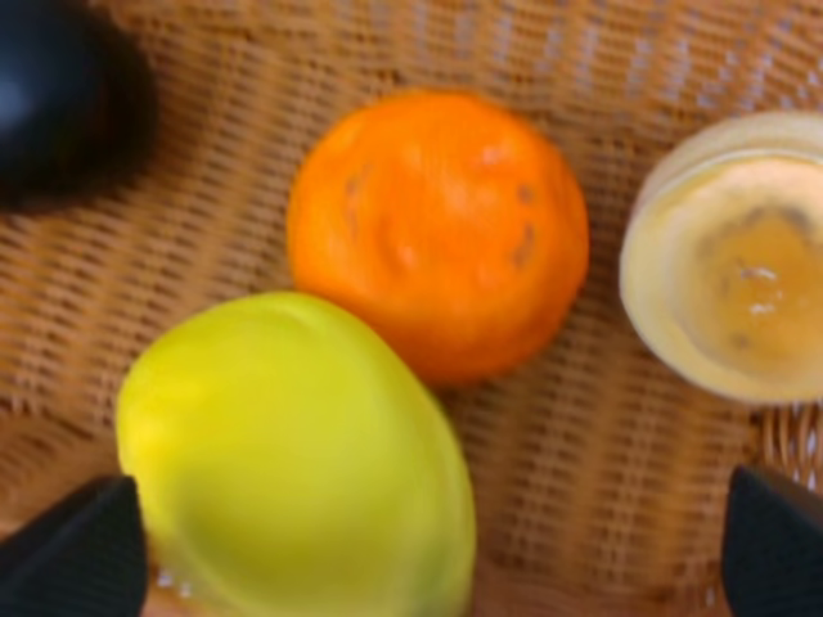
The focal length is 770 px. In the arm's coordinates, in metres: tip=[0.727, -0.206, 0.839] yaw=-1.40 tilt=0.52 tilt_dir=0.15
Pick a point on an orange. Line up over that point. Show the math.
Orange: pixel (440, 232)
Where the gripper would land: (421, 464)
Gap right in the picture: about 0.004 m
Gap up in the picture: about 0.057 m
Picture right, in the arm's axes = (cos(yaw), sin(yaw)) = (cos(-1.40), sin(-1.40)) = (0.170, -0.985)
Picture up, in the arm's axes = (-sin(yaw), cos(yaw)) = (0.985, 0.170)
Move = gap right * picture right + gap up * picture up = 0.004 * (0.170, -0.985) + 0.057 * (0.985, 0.170) = (0.057, 0.006) m
New position = tip + move = (0.727, -0.206) + (0.057, 0.006) = (0.784, -0.200) m
Distance to move = sqrt(0.057^2 + 0.006^2) = 0.057 m
Already lined up (within 0.02 m)? 0.057 >= 0.02, so no
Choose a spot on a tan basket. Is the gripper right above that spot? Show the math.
Tan basket: pixel (566, 477)
Where the gripper would land: (421, 464)
Gap right in the picture: about 0.042 m
Gap up in the picture: about -0.003 m
Picture right, in the arm's axes = (cos(yaw), sin(yaw)) = (cos(-1.40), sin(-1.40)) = (0.170, -0.985)
Picture up, in the arm's axes = (-sin(yaw), cos(yaw)) = (0.985, 0.170)
Move = gap right * picture right + gap up * picture up = 0.042 * (0.170, -0.985) + (-0.003) * (0.985, 0.170) = (0.004, -0.042) m
New position = tip + move = (0.727, -0.206) + (0.004, -0.042) = (0.731, -0.248) m
Distance to move = sqrt(0.004^2 + (-0.042)^2) = 0.042 m
Lined up (within 0.02 m)? 0.042 >= 0.02, so no
